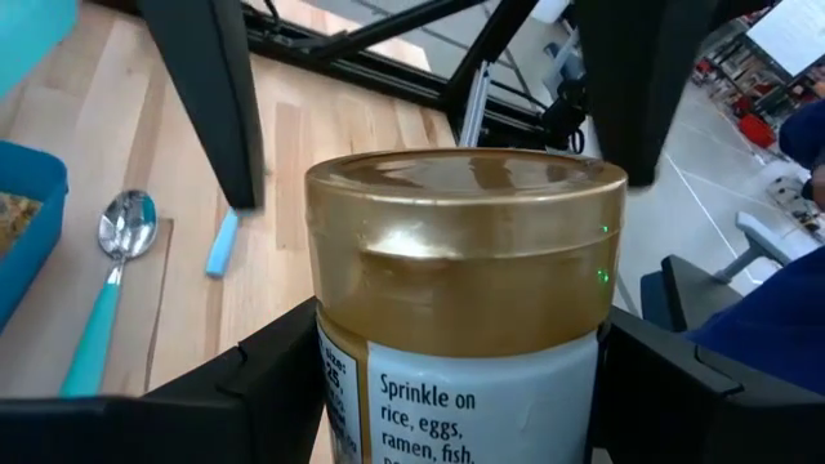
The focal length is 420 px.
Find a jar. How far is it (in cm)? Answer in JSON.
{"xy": [465, 233], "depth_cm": 5.4}
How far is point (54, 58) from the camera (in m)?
0.397
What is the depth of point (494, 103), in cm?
74.4
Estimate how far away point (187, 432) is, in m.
0.046
